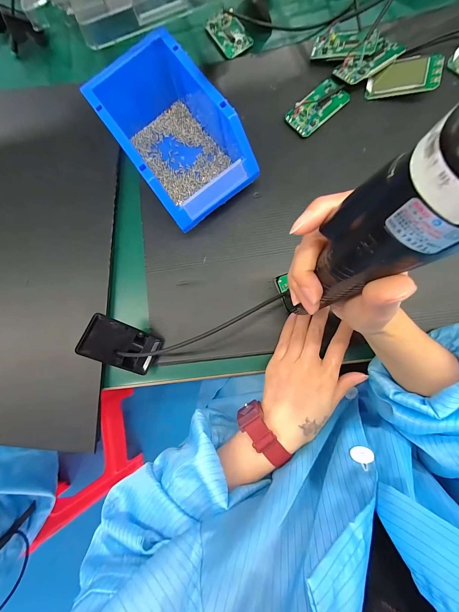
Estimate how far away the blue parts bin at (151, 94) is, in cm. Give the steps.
Endpoints: (122, 55), (228, 200)
Physical size ≈ 21.1 cm
Size in pixels = √((228 - 122)² + (200 - 55)²) = 180 px
Focal length ≈ 260 px
Depth = focal length · physical size / size in pixels = 260 · 21.1 / 180 = 30.5 cm
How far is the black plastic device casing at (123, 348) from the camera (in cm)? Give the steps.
Endpoints: (83, 333), (153, 361)
Physical size ≈ 8.8 cm
Size in pixels = √((153 - 83)² + (361 - 333)²) = 75 px
Depth = focal length · physical size / size in pixels = 260 · 8.8 / 75 = 30.5 cm
